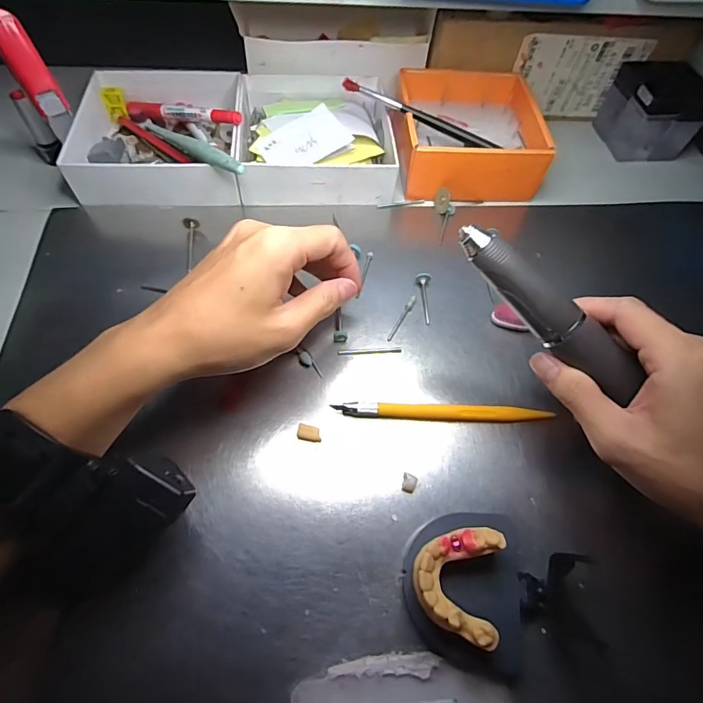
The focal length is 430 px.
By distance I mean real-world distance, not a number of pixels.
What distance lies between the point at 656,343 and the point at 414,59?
0.357 m

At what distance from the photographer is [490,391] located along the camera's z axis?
0.956ft

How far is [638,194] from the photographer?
1.461 ft

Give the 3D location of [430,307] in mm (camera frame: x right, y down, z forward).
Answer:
(59, -32, 322)

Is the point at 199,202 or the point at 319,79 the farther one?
the point at 319,79

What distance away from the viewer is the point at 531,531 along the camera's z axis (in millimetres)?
249

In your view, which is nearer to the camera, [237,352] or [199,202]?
[237,352]

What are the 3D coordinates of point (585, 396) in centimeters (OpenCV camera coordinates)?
(12.0, 2.3, 22.1)

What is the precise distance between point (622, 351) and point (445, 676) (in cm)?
18.6

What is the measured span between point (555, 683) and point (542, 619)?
29 mm

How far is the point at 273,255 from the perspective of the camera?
0.210 meters

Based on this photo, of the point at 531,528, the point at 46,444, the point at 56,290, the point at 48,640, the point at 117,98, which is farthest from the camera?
the point at 117,98

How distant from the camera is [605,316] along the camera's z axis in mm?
225

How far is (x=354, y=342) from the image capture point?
0.303 metres

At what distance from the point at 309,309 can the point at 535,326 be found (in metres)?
0.121

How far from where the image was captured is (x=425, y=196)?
386 mm

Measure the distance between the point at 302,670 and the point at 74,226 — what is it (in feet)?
1.168

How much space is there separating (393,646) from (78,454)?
0.180 metres

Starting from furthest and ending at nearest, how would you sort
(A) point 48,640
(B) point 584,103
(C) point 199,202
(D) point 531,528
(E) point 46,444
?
(B) point 584,103
(C) point 199,202
(D) point 531,528
(A) point 48,640
(E) point 46,444

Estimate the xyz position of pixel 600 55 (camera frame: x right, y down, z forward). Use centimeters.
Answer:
(23.2, -27.6, 40.5)

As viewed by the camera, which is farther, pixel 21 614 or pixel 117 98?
pixel 117 98

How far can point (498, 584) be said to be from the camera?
22.7cm

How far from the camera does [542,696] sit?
0.716 ft
